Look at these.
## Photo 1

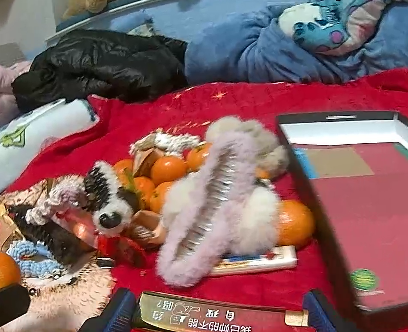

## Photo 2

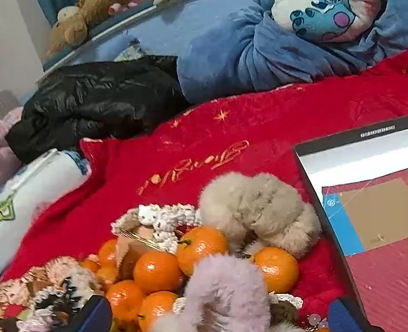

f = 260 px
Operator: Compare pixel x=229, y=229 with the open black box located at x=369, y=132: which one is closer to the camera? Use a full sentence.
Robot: Between the open black box located at x=369, y=132 and pixel x=229, y=229, the nearer to the camera turns out to be pixel x=229, y=229.
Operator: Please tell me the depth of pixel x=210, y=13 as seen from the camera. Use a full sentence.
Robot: Pixel x=210, y=13 appears at a camera distance of 41.5 inches.
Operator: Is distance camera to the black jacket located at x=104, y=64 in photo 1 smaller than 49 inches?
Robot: Yes
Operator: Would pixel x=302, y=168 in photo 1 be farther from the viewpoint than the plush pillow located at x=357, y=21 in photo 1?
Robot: No
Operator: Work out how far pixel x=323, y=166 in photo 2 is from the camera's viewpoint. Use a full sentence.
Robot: The camera sees pixel x=323, y=166 in photo 2 at a depth of 10.0 inches.
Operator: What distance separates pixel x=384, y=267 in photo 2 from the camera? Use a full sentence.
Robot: The scene depth at pixel x=384, y=267 in photo 2 is 5.5 inches.
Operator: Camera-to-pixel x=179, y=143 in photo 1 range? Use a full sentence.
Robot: The distance from the camera to pixel x=179, y=143 in photo 1 is 12.7 inches.
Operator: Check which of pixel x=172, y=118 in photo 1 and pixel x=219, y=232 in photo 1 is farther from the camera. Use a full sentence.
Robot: Measured from the camera, the farther of pixel x=172, y=118 in photo 1 and pixel x=219, y=232 in photo 1 is pixel x=172, y=118 in photo 1.
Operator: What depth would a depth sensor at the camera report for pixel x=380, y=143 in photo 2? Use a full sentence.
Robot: Pixel x=380, y=143 in photo 2 is at a depth of 9.6 inches.
